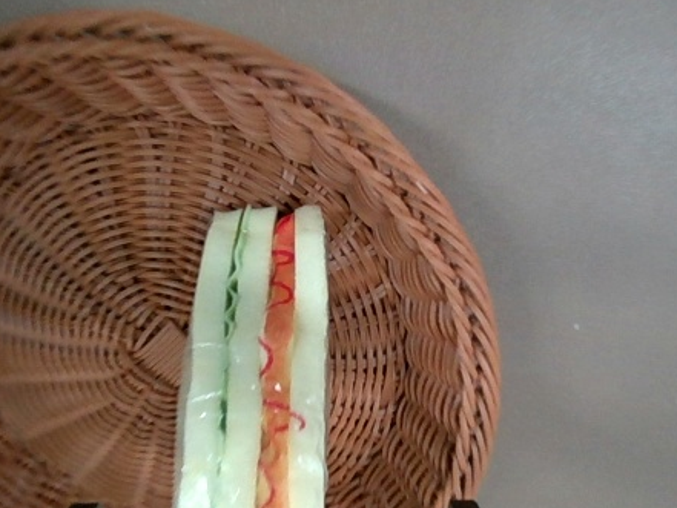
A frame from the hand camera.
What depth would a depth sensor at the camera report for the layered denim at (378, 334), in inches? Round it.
not in frame
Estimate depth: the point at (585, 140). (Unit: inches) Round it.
10
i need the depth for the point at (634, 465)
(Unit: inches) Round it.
12
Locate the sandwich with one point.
(250, 419)
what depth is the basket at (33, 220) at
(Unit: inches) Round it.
10
